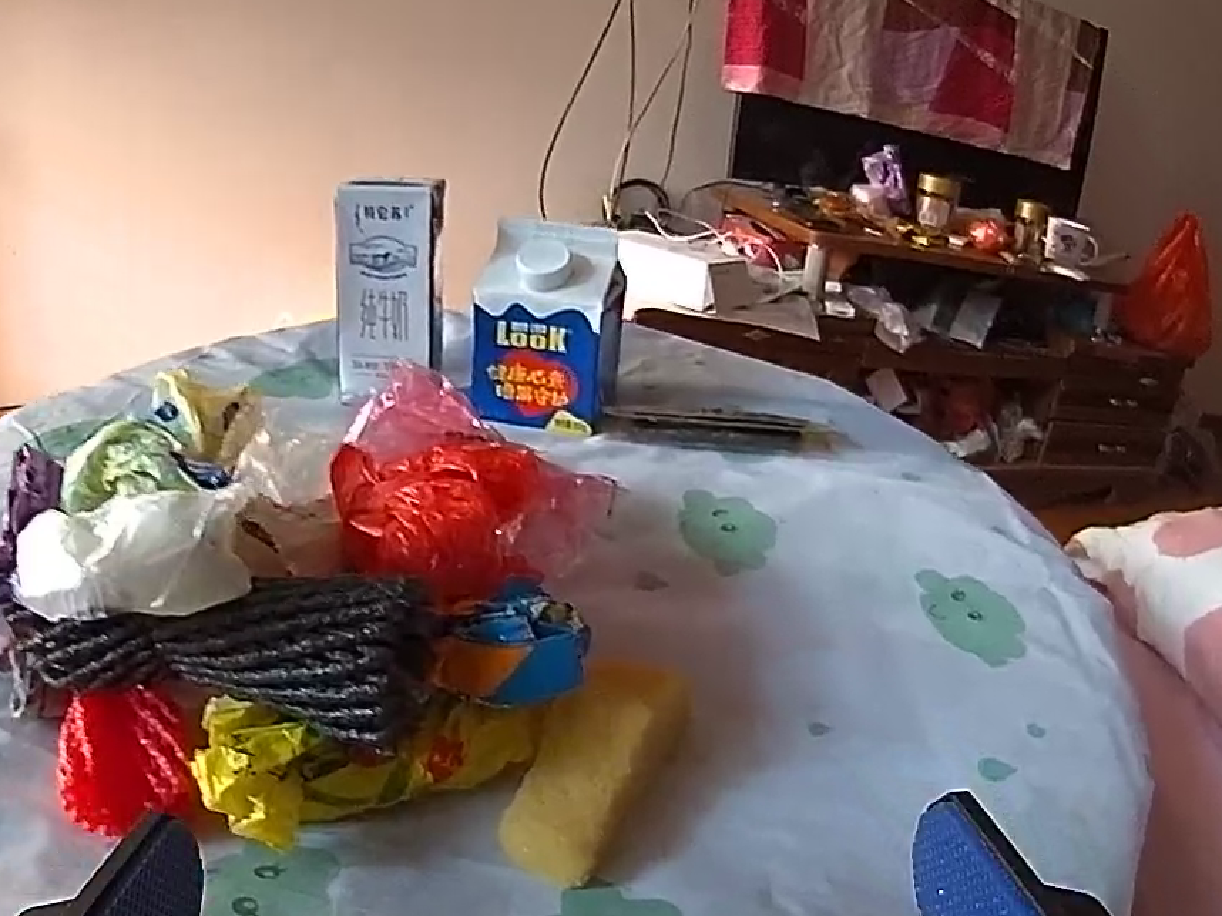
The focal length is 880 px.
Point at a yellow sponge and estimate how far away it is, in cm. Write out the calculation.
Pixel: (611, 731)
Edges: (541, 734), (635, 793)
Size in the image = sqrt((635 - 541)^2 + (793 - 734)^2) = 111 px
True size: about 3.2 cm
Distance = focal length * true size / size in the image = 880 * 3.2 / 111 = 25.4 cm
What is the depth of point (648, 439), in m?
0.480
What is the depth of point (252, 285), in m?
1.734
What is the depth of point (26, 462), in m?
0.271
